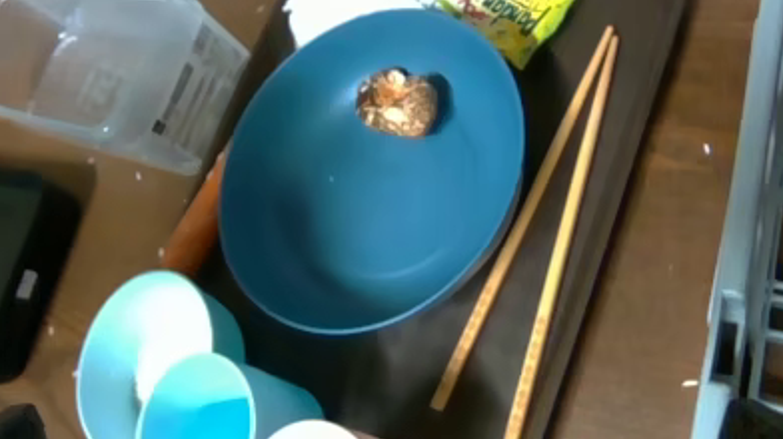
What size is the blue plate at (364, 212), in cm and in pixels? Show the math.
Physical size ≈ 19.9 cm
Edge pixels: (248, 296), (494, 50)
Size in pixels = √((494 − 248)² + (296 − 50)²) = 348 px
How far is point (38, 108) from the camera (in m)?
0.65
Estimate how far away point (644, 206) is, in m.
0.34
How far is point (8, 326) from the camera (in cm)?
51.4
